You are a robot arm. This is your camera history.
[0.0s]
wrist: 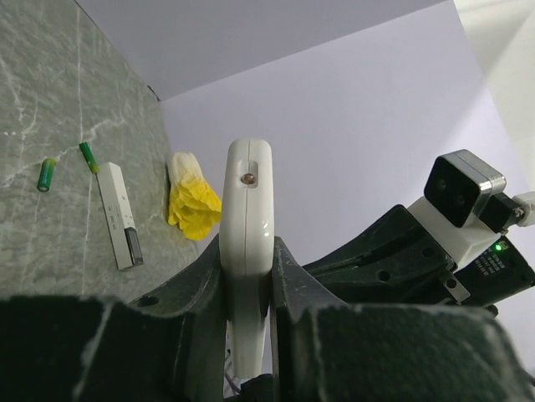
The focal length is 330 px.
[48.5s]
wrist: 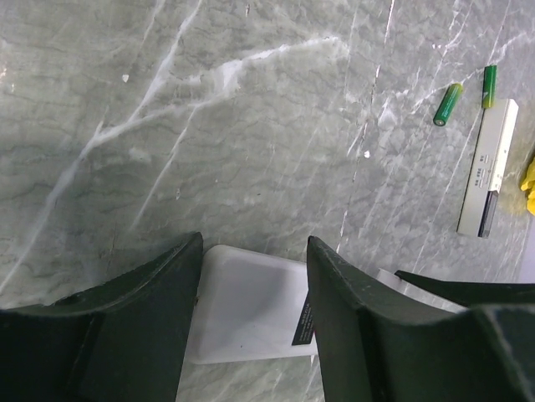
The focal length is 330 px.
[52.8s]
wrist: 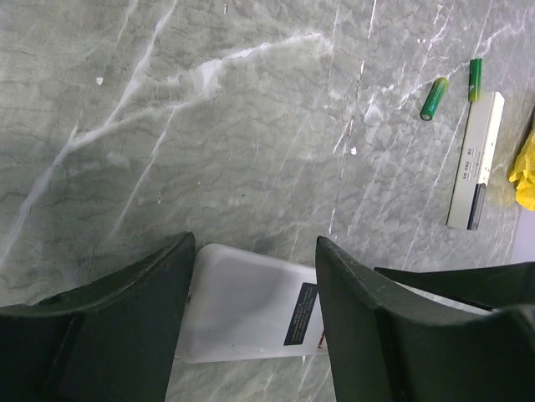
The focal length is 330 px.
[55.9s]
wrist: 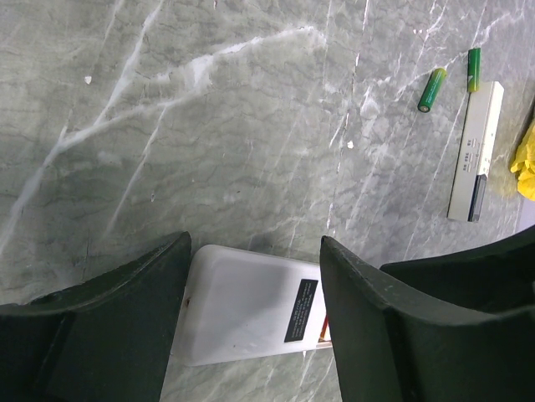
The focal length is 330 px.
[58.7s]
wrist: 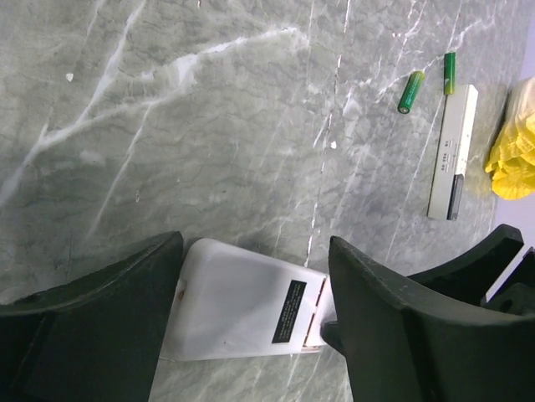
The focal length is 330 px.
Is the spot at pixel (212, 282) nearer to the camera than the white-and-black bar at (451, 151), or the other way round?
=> spot at pixel (212, 282)
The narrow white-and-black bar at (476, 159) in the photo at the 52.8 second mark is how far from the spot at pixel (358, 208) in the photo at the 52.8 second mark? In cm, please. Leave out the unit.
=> 19.7
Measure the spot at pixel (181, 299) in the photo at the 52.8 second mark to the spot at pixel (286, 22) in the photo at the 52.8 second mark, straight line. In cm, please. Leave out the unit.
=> 14.7
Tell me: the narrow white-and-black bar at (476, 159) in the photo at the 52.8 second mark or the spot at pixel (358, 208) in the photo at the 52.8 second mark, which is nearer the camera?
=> spot at pixel (358, 208) in the photo at the 52.8 second mark
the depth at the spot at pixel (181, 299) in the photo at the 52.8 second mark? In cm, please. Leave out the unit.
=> 13.1
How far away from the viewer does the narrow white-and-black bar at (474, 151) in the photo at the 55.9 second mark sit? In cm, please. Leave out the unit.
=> 34.8
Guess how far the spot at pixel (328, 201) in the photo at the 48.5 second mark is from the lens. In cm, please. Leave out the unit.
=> 21.0
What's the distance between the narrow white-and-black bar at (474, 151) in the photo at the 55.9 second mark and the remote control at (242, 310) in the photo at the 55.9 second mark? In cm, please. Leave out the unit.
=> 32.1
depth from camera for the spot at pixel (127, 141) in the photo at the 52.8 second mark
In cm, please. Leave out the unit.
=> 12.8
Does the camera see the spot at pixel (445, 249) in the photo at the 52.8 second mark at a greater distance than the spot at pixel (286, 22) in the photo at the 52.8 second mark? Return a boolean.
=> true
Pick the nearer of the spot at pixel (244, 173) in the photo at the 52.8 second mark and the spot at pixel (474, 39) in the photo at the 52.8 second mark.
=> spot at pixel (244, 173) in the photo at the 52.8 second mark
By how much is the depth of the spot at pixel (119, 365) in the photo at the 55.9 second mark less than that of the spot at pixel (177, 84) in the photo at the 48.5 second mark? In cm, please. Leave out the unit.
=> 5.3
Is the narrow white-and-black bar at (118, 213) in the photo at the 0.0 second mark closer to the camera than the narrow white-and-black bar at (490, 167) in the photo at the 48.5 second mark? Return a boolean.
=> false
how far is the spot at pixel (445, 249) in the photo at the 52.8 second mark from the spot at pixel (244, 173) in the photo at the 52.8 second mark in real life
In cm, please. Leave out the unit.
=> 31.0
